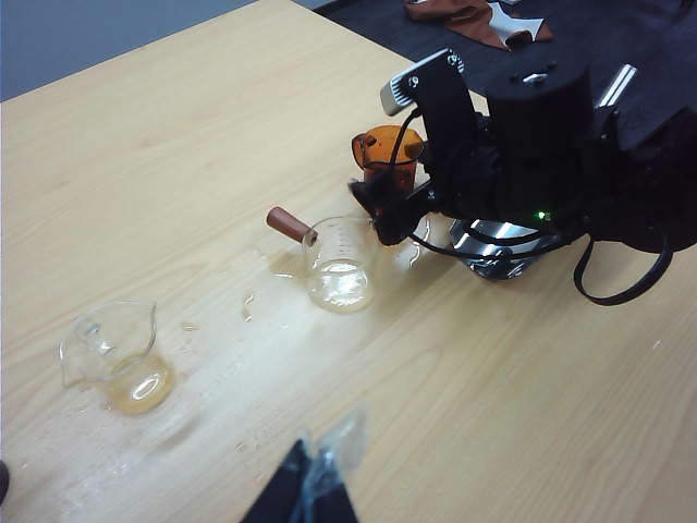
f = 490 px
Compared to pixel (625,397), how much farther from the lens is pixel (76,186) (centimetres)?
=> 13.7cm.
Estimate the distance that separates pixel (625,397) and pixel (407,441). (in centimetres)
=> 16.5cm.
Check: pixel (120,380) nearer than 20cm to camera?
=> No.
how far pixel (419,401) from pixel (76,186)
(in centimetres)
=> 39.8cm.
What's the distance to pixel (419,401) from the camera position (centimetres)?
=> 36.0cm.
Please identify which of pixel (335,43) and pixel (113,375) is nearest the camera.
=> Pixel (113,375).
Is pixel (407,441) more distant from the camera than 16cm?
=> Yes.
